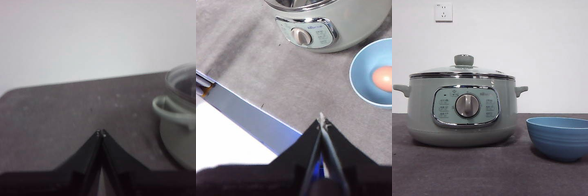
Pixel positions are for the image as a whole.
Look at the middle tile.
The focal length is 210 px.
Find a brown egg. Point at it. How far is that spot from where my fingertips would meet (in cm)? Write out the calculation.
Where the fingertips would meet: pixel (322, 123), depth ≈ 13.4 cm
Brown egg: pixel (391, 78), depth ≈ 33.2 cm
Ahead = object depth − fingertip depth = 33.2 − 13.4 = 19.8 cm
Right of the fingertips ≈ 10.8 cm
Down from the fingertips ≈ -3.3 cm
Distance = √(ahead² + right² + down²) = √(19.8² + 10.8² + (-3.3)²) = 22.8 cm
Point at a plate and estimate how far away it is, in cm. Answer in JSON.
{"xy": [365, 86], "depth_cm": 36.0}
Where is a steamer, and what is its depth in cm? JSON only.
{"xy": [356, 13], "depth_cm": 34.7}
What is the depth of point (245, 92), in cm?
47.7
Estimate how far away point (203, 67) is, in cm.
57.3
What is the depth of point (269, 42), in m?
0.528
